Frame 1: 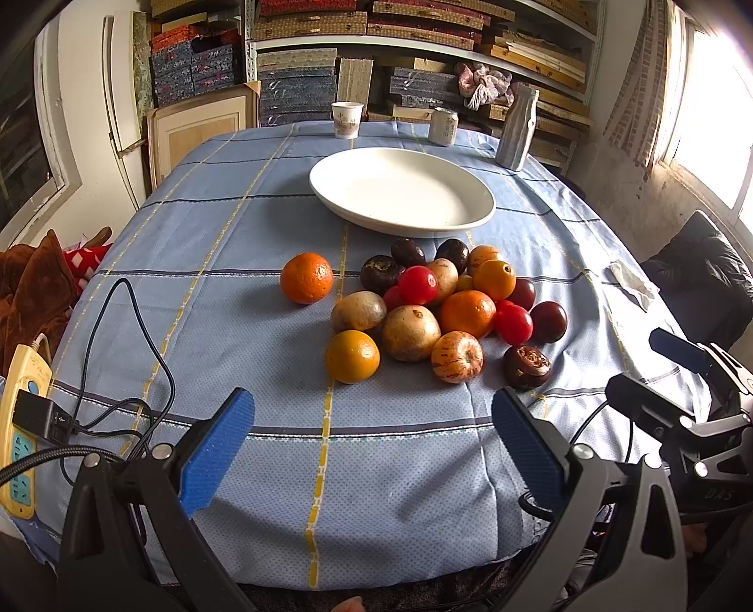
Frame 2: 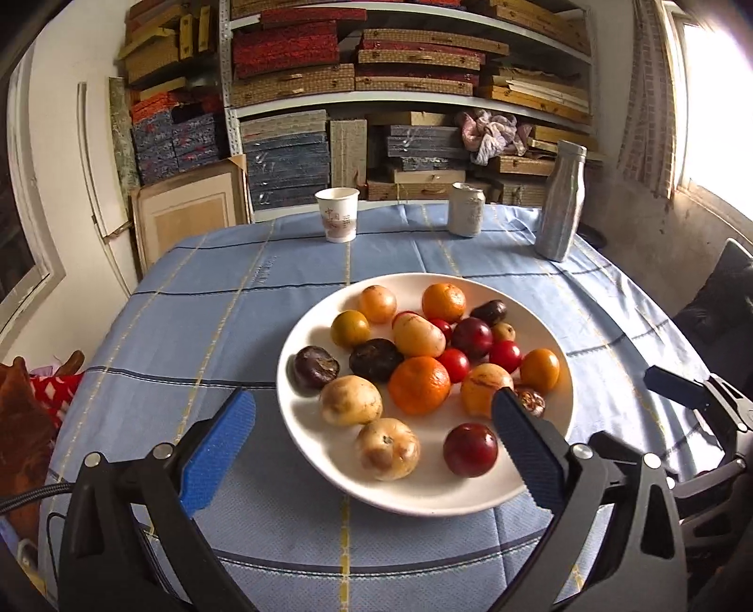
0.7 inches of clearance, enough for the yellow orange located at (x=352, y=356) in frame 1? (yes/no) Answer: No.
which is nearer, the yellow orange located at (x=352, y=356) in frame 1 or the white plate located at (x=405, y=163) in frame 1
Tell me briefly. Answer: I'd say the yellow orange.
